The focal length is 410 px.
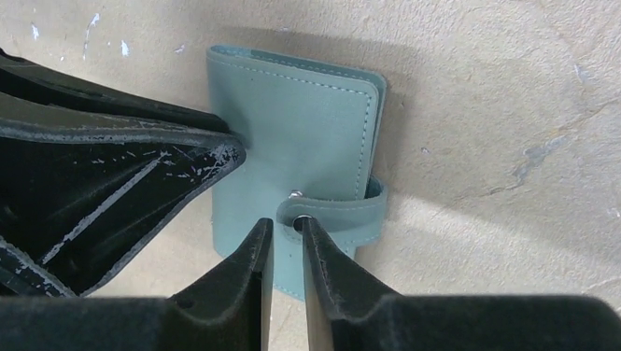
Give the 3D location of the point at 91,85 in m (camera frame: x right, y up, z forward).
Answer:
(-0.077, 0.032, 0.140)

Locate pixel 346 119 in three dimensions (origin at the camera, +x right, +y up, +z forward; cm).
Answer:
(1.3, 1.9, 14.4)

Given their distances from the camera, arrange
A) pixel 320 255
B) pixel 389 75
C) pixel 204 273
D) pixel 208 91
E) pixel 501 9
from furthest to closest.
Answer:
pixel 204 273
pixel 208 91
pixel 389 75
pixel 501 9
pixel 320 255

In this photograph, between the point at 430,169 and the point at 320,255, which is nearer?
the point at 320,255

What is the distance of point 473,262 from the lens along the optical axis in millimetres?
164

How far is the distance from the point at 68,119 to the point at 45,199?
2.7cm

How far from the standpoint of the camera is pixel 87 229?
128mm

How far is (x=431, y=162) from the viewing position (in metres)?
0.155

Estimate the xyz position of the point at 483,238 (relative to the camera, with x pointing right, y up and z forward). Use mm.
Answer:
(66, -24, 158)

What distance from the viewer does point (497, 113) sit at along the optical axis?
5.43 inches

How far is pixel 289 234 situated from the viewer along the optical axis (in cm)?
16.1

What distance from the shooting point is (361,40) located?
148 millimetres

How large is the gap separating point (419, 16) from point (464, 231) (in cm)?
8.1

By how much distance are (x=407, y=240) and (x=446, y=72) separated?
71mm

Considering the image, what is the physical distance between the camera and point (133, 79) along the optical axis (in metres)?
0.205

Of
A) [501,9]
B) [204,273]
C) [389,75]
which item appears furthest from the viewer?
[204,273]

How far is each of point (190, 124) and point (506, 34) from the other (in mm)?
114

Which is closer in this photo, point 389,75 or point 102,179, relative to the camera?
point 102,179

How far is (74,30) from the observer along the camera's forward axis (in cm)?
21.0

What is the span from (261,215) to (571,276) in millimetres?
121

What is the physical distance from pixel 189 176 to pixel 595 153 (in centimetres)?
13.5

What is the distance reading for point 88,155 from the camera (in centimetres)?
12.0
